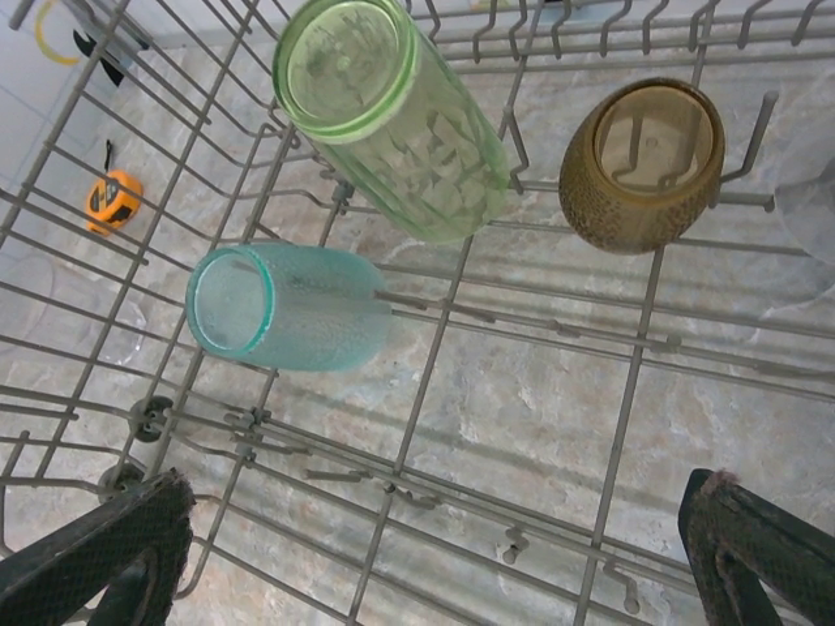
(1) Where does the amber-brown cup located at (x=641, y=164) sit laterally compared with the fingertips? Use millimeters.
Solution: To line the gripper up with the amber-brown cup located at (x=641, y=164), it needs to move 81 millimeters right.
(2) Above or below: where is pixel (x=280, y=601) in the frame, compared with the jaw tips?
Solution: Pixel (x=280, y=601) appears below the jaw tips in the frame.
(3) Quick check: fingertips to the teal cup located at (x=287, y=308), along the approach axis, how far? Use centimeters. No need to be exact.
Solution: The approach-axis offset between the TCP and the teal cup located at (x=287, y=308) is 15 centimeters.
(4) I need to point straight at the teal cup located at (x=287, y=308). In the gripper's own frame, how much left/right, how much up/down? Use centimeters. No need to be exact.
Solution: In the gripper's own frame, pointing the fingers straight at the teal cup located at (x=287, y=308) calls for a shift of 7 centimeters left and 3 centimeters down.
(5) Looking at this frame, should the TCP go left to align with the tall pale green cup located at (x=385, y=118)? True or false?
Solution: true
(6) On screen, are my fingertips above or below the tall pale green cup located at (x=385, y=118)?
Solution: In the picture, the fingertips are below the tall pale green cup located at (x=385, y=118).
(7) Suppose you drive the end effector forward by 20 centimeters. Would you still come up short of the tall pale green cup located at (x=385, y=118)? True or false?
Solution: false
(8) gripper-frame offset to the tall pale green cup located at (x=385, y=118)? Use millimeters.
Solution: The fingertips will meet the tall pale green cup located at (x=385, y=118) after a gripper-frame move of 18 millimeters left, 55 millimeters up and 139 millimeters forward.
